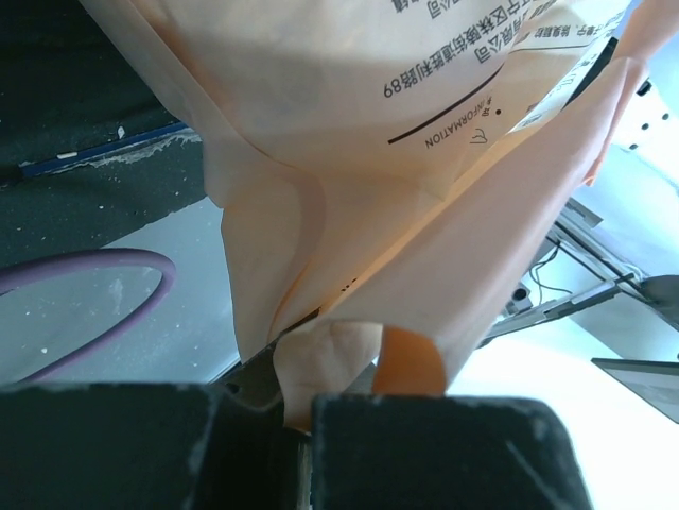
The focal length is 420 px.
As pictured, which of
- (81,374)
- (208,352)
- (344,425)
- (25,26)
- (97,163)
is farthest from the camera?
(208,352)

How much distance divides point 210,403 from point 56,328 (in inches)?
9.03

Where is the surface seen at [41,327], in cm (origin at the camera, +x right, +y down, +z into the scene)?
(-15.0, 3.5, 20.8)

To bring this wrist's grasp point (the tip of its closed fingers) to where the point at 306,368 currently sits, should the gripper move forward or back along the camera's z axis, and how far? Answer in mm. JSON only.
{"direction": "back", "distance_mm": 66}

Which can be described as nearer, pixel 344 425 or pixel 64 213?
pixel 344 425

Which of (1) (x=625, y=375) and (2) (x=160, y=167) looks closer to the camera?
(2) (x=160, y=167)

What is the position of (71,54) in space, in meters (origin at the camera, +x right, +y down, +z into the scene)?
(-0.082, -0.063, 0.127)

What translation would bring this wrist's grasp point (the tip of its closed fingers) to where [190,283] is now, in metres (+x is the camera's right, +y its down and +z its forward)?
(-0.104, 0.001, 0.159)

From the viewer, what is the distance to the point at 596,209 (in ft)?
2.60

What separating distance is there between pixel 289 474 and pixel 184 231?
20.8 centimetres

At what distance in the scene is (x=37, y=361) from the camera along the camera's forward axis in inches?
8.91

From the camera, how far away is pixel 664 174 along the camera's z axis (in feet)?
1.38

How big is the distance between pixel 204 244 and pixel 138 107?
0.437 ft

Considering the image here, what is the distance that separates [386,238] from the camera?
0.11m

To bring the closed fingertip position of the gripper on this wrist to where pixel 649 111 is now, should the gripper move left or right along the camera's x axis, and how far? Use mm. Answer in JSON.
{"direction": "right", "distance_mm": 303}

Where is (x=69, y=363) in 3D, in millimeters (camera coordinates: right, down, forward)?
(-164, 65, 250)

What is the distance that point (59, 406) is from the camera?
1.29 inches

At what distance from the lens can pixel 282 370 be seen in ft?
0.27

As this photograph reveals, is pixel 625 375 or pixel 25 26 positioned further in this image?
pixel 625 375

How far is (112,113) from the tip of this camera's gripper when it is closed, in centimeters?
10.5

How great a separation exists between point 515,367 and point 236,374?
87.8 cm

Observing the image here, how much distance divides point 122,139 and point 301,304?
111 mm

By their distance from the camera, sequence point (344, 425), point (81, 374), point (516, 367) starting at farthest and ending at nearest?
point (516, 367) > point (81, 374) > point (344, 425)

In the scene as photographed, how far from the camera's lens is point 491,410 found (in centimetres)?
3.3

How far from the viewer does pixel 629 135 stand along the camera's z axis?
1.333 ft

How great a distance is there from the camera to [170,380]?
0.44 metres

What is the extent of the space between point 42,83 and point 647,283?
2.482ft
